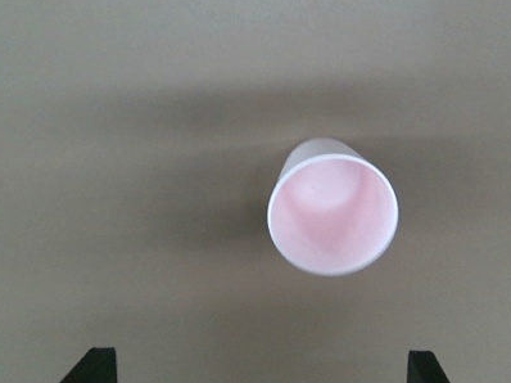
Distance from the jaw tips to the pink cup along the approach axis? Roughly 210 mm
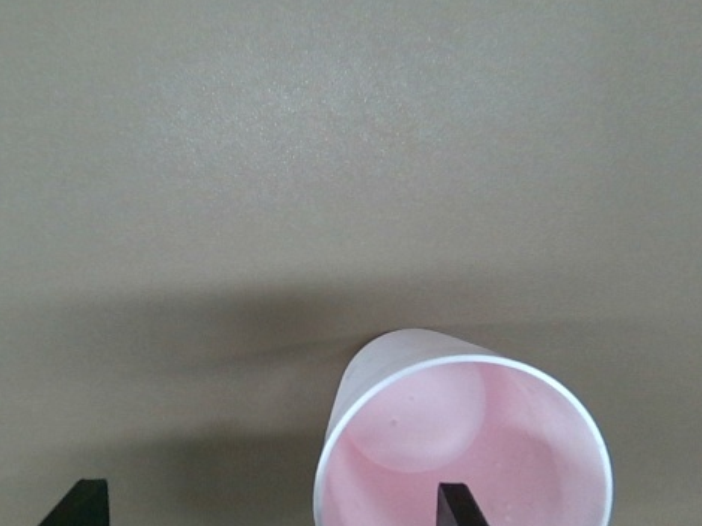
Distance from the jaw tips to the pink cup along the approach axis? Roughly 60 mm
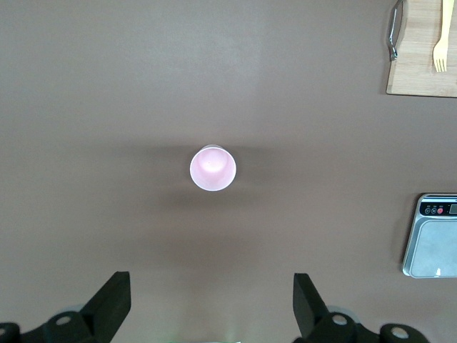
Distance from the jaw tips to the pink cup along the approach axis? Roughly 381 mm
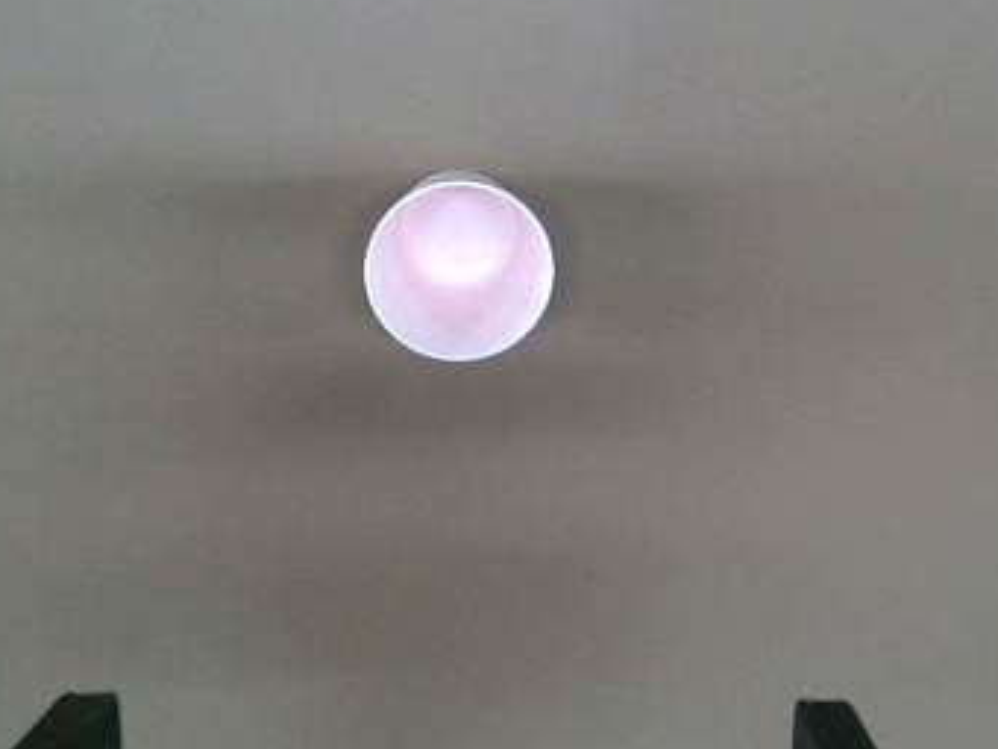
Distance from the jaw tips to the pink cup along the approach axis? Roughly 382 mm
